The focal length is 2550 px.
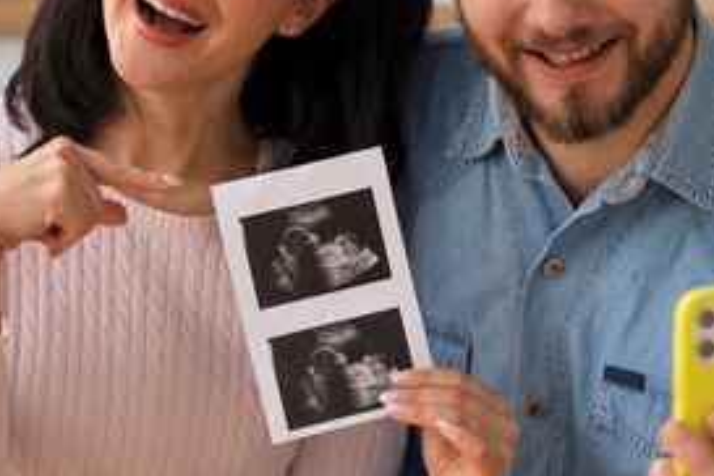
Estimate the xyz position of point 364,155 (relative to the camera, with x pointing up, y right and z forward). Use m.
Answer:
(0.06, 0.01, 1.93)

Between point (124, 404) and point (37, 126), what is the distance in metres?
0.26

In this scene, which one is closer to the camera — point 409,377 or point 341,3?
point 409,377

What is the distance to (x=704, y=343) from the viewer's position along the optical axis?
146cm

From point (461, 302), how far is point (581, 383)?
14 centimetres

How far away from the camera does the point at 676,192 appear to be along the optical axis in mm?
2076

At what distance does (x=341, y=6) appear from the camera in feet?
7.57

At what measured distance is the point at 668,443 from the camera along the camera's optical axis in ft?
4.73

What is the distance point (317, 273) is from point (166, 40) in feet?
1.14

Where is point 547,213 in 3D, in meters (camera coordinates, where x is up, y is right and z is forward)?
(0.02, 0.16, 2.17)

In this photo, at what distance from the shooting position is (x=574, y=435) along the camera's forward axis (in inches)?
82.8

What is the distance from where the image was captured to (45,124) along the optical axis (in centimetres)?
226

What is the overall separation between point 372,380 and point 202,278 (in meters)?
0.36

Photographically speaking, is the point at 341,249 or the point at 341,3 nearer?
the point at 341,249

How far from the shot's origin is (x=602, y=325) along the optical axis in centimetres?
210

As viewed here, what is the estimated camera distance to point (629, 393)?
2073mm

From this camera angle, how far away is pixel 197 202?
2.28 meters

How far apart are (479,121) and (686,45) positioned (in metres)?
0.20

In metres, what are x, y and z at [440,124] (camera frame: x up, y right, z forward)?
(0.10, 0.07, 2.27)

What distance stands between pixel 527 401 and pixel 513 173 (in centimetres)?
20
